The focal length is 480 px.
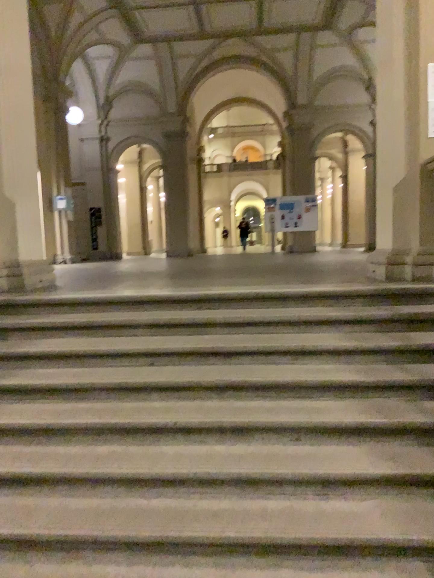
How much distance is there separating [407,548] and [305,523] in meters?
0.47

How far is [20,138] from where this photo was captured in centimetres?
469

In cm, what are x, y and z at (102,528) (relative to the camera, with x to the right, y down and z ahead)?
(-54, 115, 225)

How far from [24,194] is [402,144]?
3.58 m

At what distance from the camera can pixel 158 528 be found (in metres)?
2.23

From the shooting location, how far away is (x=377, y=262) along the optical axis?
430 centimetres

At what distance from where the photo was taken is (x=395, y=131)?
14.0ft

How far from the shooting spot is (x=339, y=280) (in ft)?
13.3

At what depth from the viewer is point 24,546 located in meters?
2.52

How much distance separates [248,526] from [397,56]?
3.97 meters

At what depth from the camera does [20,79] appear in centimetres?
473

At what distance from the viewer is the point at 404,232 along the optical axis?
4316mm

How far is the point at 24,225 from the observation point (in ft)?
15.7

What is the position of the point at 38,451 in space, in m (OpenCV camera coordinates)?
(-0.94, 0.89, 2.53)

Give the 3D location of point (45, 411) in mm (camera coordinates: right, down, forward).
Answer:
(-1007, 757, 2830)
